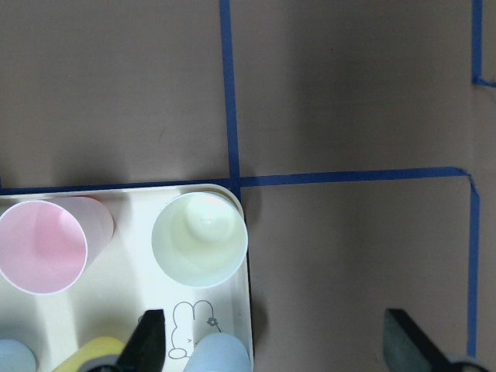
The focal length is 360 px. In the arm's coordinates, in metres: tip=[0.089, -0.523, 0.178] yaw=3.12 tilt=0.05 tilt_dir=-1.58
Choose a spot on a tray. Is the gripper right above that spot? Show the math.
Tray: pixel (125, 283)
Going straight down, the gripper lands at: (264, 231)
Error right in the picture ≈ -0.144 m
Error up in the picture ≈ -0.051 m
Picture right, in the arm's axes = (cos(yaw), sin(yaw)) = (cos(3.12), sin(3.12)) = (-1.000, 0.022)
Picture up, in the arm's axes = (-sin(yaw), cos(yaw)) = (-0.022, -1.000)
Move = error right * picture right + error up * picture up = -0.144 * (-1.000, 0.022) + (-0.051) * (-0.022, -1.000) = (0.145, 0.048) m
Target = tip + move = (0.089, -0.523) + (0.145, 0.048) = (0.234, -0.475) m
Length of the move = sqrt(0.145^2 + 0.048^2) = 0.153 m
Lined up (within 0.02 m)? 0.153 >= 0.02, so no
